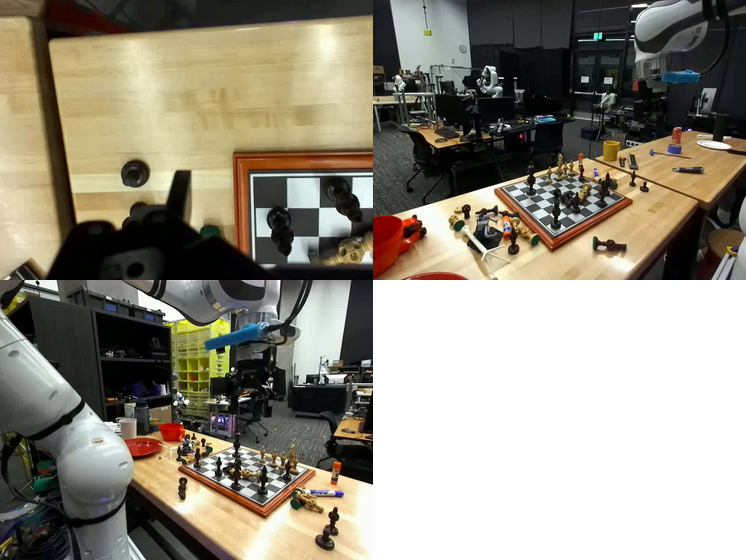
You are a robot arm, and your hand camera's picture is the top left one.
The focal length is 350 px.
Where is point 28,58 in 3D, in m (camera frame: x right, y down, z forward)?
(-0.203, -0.105, 0.475)

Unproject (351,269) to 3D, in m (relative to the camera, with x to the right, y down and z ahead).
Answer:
(0.045, 0.035, 0.090)

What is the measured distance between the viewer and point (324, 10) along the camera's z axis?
49.96 inches

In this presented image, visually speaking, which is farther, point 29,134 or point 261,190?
point 29,134

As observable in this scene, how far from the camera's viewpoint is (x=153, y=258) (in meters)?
0.112

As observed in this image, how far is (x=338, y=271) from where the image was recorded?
0.292 ft

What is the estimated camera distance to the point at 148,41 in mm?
438

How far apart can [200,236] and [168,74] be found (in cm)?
35.5

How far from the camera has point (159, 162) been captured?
1.503 feet

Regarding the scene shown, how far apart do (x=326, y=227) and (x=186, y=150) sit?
0.202 m

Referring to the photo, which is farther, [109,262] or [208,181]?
[208,181]

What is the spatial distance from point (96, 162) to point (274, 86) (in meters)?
0.253

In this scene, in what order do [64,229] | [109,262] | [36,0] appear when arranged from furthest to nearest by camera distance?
[36,0] > [64,229] > [109,262]

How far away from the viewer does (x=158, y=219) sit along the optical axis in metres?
0.113

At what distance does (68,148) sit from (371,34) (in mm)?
406

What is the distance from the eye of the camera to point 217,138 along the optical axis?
0.437m

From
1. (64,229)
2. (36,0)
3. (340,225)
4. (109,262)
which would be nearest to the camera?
(109,262)

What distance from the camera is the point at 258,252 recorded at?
1.445 feet

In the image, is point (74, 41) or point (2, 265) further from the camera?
point (2, 265)

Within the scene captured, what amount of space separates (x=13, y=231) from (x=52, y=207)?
0.243 ft

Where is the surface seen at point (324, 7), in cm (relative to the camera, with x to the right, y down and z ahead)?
(52.0, -50.2, 126.7)

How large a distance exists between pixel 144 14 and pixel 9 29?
39.21 inches

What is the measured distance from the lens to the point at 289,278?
0.084 m
